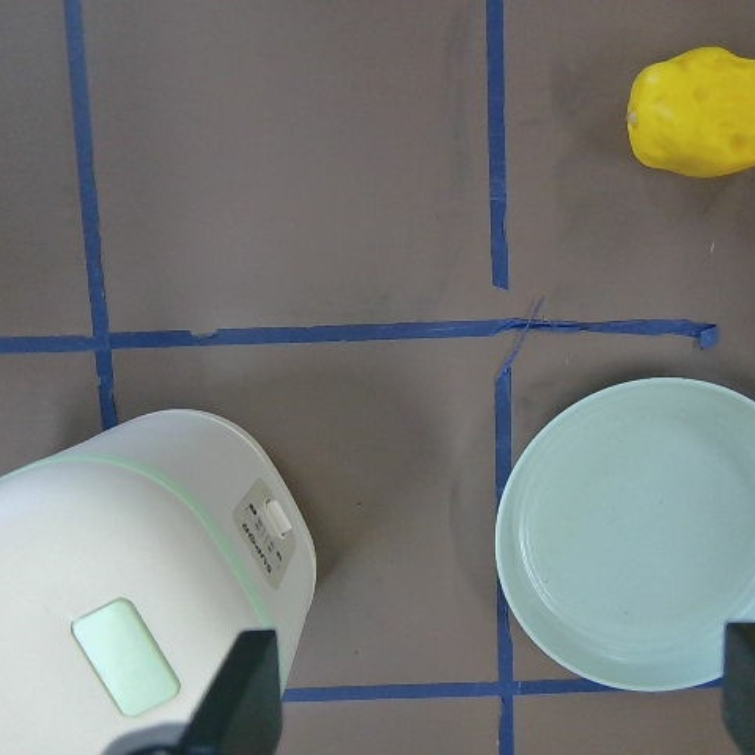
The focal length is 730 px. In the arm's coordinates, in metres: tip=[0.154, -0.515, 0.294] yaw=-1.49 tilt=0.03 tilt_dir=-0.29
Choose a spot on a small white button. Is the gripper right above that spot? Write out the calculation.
Small white button: at (276, 516)
Spot straight below the gripper: (457, 427)
Offset right in the picture ≈ -0.099 m
Offset up in the picture ≈ -0.033 m
Picture right, in the arm's axes = (cos(yaw), sin(yaw)) = (cos(-1.49), sin(-1.49)) = (0.081, -0.997)
Picture up, in the arm's axes = (-sin(yaw), cos(yaw)) = (0.997, 0.081)
Move = offset right * picture right + offset up * picture up = -0.099 * (0.081, -0.997) + (-0.033) * (0.997, 0.081) = (-0.041, 0.096) m
Goal = tip + move = (0.154, -0.515) + (-0.041, 0.096) = (0.113, -0.419) m
Distance to move = sqrt((-0.041)^2 + 0.096^2) = 0.104 m
Lined up (within 0.02 m)? 0.104 >= 0.02, so no
